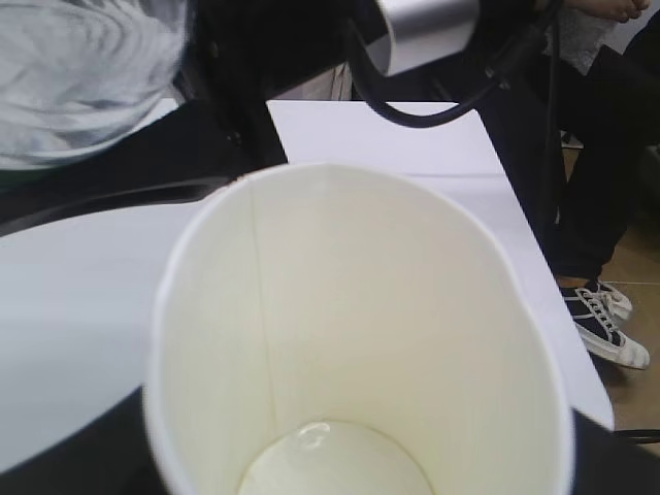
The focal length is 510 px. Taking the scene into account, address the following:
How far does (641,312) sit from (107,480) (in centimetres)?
150.4

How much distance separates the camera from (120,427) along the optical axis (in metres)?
0.078

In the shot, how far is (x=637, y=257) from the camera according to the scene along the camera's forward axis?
1.493 metres

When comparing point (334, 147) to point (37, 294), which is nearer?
point (37, 294)

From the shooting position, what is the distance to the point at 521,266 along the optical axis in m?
0.341

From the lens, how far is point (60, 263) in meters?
0.331

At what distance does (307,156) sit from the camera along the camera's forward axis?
458 mm

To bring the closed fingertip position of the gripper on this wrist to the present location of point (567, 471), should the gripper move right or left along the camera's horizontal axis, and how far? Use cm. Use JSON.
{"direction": "right", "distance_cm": 2.8}

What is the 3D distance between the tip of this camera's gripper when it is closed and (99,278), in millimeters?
246

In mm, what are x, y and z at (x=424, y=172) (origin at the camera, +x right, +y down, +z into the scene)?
(82, -50, 438)

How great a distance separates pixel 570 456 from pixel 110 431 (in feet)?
0.215

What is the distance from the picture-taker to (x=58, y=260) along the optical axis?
0.333m

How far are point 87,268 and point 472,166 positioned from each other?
31.7 centimetres

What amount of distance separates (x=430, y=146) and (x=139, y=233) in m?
0.270

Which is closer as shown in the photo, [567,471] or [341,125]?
[567,471]

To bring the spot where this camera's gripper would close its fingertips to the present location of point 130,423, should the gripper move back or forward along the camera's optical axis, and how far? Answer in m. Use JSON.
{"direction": "back", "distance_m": 0.042}

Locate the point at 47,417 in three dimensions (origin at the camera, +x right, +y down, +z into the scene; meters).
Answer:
(-0.132, 0.088, 0.240)

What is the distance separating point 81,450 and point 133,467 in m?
0.010

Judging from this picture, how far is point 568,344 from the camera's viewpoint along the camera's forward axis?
287 mm

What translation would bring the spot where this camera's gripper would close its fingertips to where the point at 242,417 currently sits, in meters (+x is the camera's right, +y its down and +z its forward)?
(-0.023, 0.013, 0.001)

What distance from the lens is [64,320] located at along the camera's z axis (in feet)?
0.952

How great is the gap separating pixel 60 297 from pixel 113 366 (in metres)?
0.072

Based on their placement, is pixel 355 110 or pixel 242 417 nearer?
pixel 242 417

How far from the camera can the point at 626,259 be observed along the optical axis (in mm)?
1486

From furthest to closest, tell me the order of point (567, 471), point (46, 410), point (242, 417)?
point (46, 410), point (242, 417), point (567, 471)

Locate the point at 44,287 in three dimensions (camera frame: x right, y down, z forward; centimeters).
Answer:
(-17.4, 3.5, 31.3)

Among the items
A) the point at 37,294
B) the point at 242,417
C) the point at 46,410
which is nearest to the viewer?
the point at 242,417
